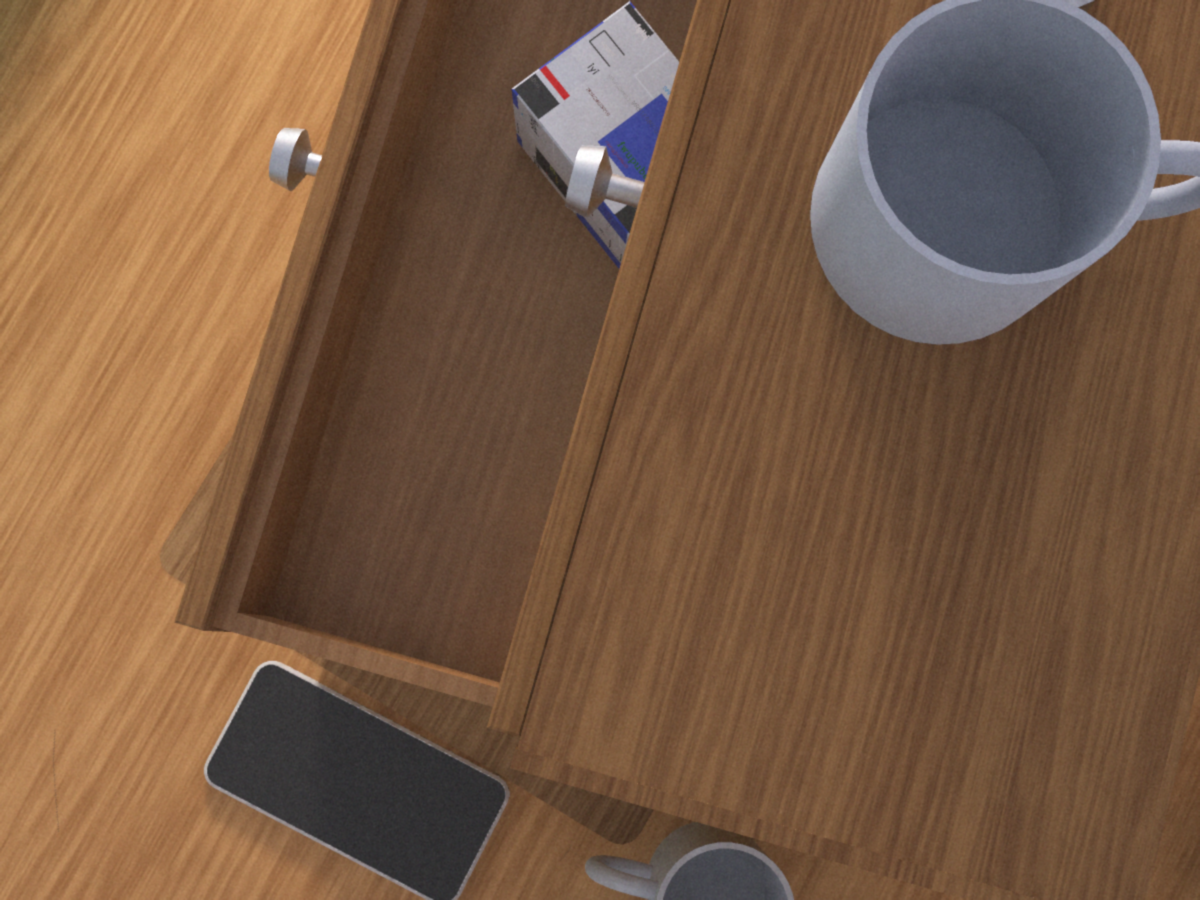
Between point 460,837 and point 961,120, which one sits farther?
point 460,837

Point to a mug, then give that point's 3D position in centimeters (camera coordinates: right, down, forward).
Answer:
(990, 167), at (13.5, -9.8, 55.2)

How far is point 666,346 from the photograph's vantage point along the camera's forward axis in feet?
1.792

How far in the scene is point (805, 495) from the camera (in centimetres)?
54.0

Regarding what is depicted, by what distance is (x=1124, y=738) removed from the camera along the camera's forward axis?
53.2cm

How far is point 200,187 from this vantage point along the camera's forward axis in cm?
93.5

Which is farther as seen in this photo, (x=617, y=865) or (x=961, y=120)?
(x=617, y=865)

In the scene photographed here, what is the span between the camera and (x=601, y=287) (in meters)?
0.733

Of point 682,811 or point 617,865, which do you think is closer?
point 682,811

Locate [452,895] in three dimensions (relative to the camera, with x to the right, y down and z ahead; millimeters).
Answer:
(-82, 246, 879)

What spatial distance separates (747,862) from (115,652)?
0.375 m

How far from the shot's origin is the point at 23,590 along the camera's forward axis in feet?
2.966

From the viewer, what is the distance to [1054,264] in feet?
1.774

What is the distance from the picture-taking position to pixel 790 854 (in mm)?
893

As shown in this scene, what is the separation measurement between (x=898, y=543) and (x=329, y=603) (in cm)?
28.5

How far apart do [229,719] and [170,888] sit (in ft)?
0.323

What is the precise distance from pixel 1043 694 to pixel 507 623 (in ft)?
0.859

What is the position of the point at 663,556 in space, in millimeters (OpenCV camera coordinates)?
(21, 36, 537)
